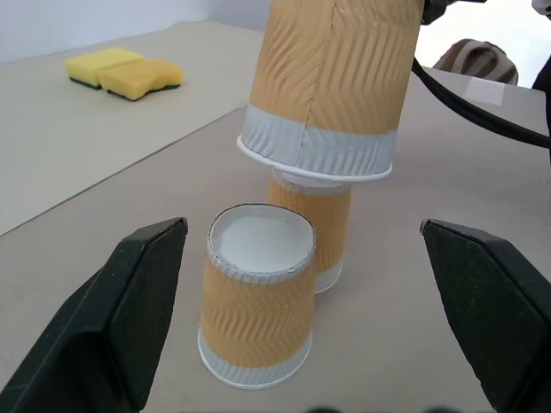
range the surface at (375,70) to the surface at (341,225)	11.6 centimetres
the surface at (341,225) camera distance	22.9 centimetres
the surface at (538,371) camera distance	6.1 centimetres
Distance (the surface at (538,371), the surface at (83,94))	58.2 centimetres
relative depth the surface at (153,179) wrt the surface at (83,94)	-16.1 centimetres
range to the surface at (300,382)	19.3 centimetres
